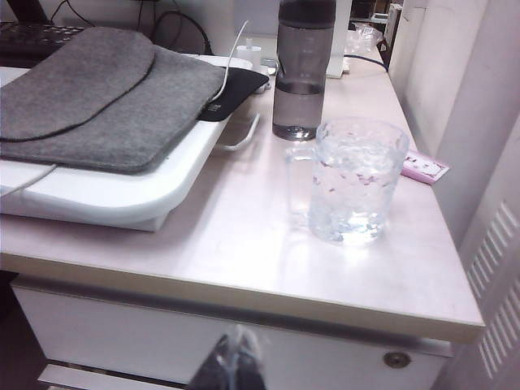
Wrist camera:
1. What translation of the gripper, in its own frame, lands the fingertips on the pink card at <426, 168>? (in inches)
Go 7.9in to the right, 4.4in down and 13.8in forward.
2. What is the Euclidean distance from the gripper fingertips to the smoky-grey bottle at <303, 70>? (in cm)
The gap is 43.5cm.
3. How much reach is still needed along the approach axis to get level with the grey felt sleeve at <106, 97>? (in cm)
Approximately 36.0cm.
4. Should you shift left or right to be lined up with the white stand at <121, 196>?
Looks like left.
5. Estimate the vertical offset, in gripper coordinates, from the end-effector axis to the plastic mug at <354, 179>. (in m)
It's 0.056m down.
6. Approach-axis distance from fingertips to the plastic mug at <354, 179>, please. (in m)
Close to 0.209m.
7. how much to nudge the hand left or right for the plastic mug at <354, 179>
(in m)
Estimate: 0.080m to the right.
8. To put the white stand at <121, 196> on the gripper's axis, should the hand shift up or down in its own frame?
You'd move down.
